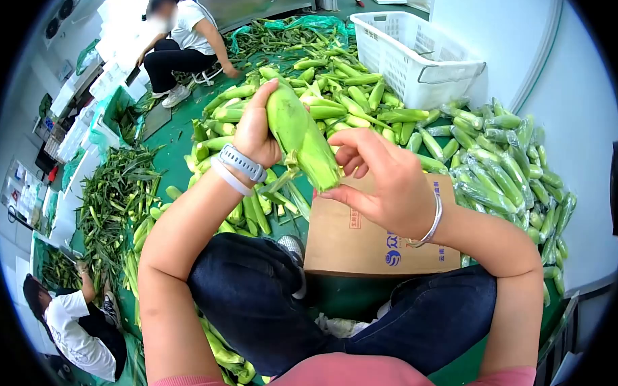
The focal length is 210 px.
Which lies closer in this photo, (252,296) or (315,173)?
(315,173)

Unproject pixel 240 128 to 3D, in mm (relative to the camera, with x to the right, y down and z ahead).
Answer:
(-79, -74, 222)

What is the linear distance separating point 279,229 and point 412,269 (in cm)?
48.1

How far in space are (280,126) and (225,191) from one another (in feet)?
0.308

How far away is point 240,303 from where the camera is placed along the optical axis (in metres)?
0.259

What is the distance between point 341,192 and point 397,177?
0.055m

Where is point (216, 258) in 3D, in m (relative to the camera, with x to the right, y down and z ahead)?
(-0.126, 0.090, 0.256)

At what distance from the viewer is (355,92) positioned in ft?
2.960

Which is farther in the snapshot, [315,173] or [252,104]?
[252,104]

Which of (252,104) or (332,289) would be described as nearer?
(252,104)

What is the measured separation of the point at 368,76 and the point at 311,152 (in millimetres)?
996

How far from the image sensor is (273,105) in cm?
22.8

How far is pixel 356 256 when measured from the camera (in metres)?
0.490

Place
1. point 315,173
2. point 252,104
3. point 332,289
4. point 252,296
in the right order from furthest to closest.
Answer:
point 332,289 > point 252,296 > point 252,104 > point 315,173

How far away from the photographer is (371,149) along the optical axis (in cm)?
15.1

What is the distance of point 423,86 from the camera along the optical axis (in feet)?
2.411

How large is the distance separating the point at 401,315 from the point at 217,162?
0.392m

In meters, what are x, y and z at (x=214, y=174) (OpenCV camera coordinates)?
(-0.108, -0.021, 0.220)

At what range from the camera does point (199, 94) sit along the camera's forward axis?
131.7 centimetres

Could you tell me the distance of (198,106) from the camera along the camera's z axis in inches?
48.79

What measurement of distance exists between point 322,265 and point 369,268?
118 millimetres

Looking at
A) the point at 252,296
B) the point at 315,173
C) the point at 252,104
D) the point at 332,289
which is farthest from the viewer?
the point at 332,289

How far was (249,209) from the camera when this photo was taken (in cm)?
76.0
